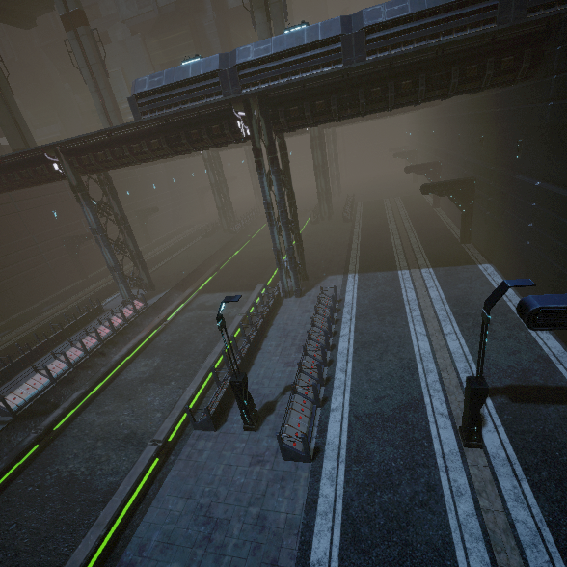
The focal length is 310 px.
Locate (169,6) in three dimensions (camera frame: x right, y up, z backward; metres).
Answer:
(-12.12, 29.42, -33.82)

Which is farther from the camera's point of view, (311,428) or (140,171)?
(140,171)

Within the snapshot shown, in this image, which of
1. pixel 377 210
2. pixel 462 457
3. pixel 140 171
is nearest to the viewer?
pixel 462 457

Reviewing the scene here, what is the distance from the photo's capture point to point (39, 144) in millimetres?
61049

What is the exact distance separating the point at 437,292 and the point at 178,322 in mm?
18114

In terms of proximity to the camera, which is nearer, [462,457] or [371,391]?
[462,457]

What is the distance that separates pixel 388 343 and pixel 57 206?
119 ft

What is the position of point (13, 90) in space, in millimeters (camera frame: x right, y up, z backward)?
(-47557, 34049, -56011)

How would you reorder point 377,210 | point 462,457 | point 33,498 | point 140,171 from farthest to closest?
point 140,171
point 377,210
point 33,498
point 462,457

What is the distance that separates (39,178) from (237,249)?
62.2 ft

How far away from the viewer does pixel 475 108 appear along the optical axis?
21.5 metres

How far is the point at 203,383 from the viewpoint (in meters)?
16.1

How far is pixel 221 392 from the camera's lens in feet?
42.5

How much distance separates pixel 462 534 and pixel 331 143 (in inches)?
2050

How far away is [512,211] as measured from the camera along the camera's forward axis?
16841 mm

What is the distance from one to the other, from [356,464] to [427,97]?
16.2 m

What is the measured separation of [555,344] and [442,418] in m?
6.67

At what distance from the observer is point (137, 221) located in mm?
44175

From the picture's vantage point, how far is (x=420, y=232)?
28.4m

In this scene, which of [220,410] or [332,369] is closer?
[220,410]

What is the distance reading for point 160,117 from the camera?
1695 centimetres

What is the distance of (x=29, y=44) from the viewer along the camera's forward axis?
54.3 meters

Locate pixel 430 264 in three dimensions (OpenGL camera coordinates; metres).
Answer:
(10.54, 1.32, -22.02)
